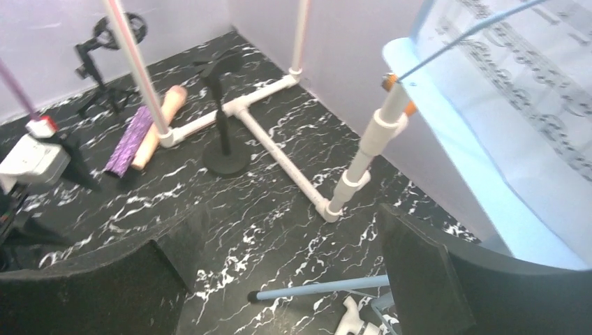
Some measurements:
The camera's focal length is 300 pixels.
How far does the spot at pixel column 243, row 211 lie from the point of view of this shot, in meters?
approximately 0.639 meters
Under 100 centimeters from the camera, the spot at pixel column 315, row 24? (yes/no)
yes
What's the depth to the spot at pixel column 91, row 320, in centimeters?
approximately 6.4 centimeters
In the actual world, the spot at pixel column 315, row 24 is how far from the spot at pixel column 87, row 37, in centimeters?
approximately 55.9 centimeters
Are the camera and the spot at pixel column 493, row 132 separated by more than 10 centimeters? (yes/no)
yes
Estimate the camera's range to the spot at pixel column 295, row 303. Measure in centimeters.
approximately 55.3 centimeters
